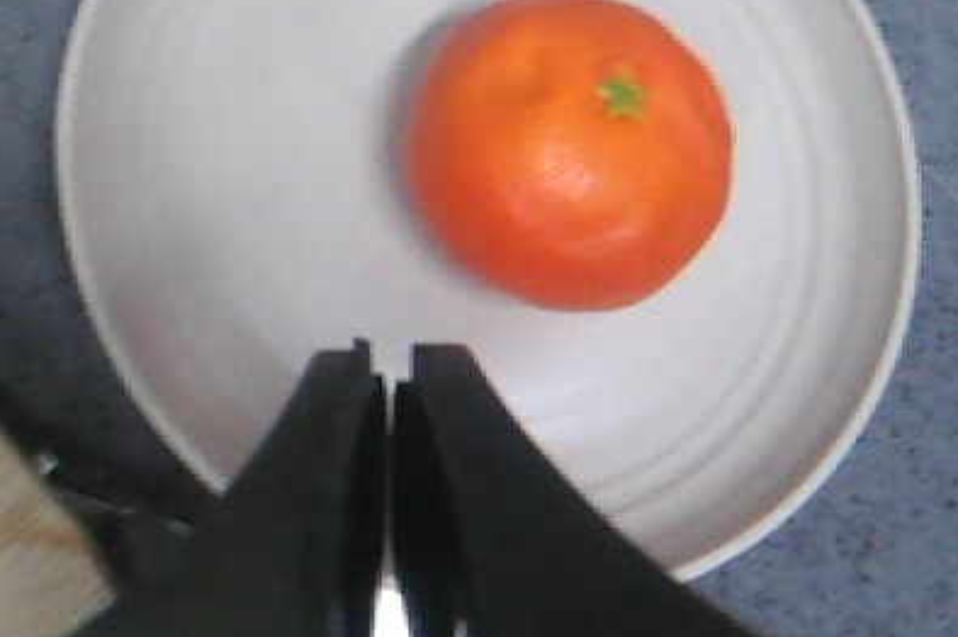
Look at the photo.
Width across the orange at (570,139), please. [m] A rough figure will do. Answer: 0.07 m
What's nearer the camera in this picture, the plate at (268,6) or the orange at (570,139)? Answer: the orange
